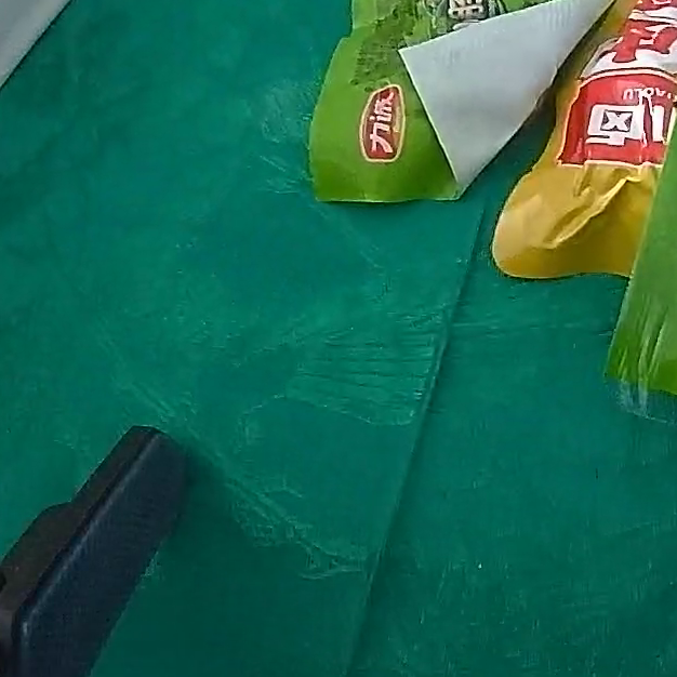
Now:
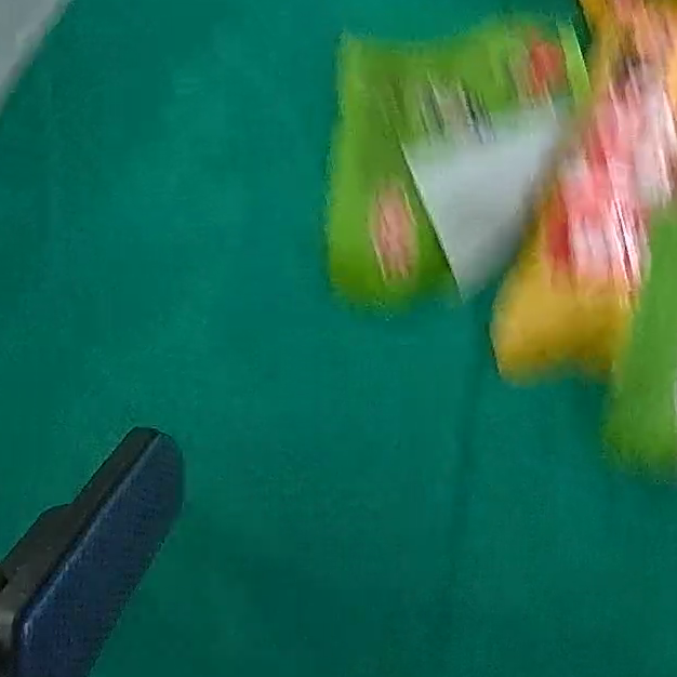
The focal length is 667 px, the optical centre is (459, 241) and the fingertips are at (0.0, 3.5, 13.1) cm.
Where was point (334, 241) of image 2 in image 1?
[317, 138]
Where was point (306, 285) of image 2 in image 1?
[293, 191]
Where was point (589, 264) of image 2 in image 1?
[609, 152]
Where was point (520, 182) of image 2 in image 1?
[531, 71]
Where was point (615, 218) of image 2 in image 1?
[643, 106]
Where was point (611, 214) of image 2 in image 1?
[638, 102]
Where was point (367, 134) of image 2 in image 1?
[371, 39]
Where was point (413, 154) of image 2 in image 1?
[409, 48]
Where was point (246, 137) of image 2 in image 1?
[257, 60]
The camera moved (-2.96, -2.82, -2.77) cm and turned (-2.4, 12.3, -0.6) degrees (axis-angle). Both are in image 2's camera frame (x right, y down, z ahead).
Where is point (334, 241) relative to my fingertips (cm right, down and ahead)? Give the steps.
Match in image 1: (317, 138)
Lens distortion: small
With the camera's turn undone = (317, 138) rotated by (2.4, -12.3, 0.6) degrees = (157, 98)
Disparity in x = 157 - 334 = -177 px
Pixels from centre = 157 - 459 = -302 px
Depth = (focal length · move right - pixels from centre · move ahead) / disparity = (667 · (-2.96) - (-302) · (-2.77)) / (-177) = (-1974.32 - 836.54) / (-177) = -2810.86 / (-177) = 15.9 cm
Right of the camera = (x - centre x) · depth / focal length = (334 - 459) · 15.9 / 667 = -3.0 cm
Down from the camera = (y - centre y) · depth / focal length = (241 - 241) · 15.9 / 667 = 0.0 cm
Offset = (right, down, depth) - fingertips = (-3.0, 0.0, 15.9) - (0.0, 3.5, 13.1) = (-3.0, -3.5, 2.8) cm
Between the fingers? no
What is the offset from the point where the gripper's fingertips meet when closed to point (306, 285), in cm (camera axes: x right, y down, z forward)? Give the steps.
Match in image 1: (293, 191)
Lens distortion: small
With the camera's turn undone = (293, 191) rotated by (2.4, -12.3, 0.6) degrees = (129, 155)
Disparity in x = 129 - 306 = -177 px
Pixels from centre = 129 - 459 = -330 px
Depth = (focal length · move right - pixels from centre · move ahead) / disparity = (667 · (-2.96) - (-330) · (-2.77)) / (-177) = (-1974.32 - 914.1) / (-177) = -2888.42 / (-177) = 16.3 cm
Right of the camera = (x - centre x) · depth / focal length = (306 - 459) · 16.3 / 667 = -3.7 cm
Down from the camera = (y - centre y) · depth / focal length = (285 - 241) · 16.3 / 667 = 1.1 cm
Offset = (right, down, depth) - fingertips = (-3.7, 1.1, 16.3) - (0.0, 3.5, 13.1) = (-3.7, -2.4, 3.2) cm
Between the fingers? no
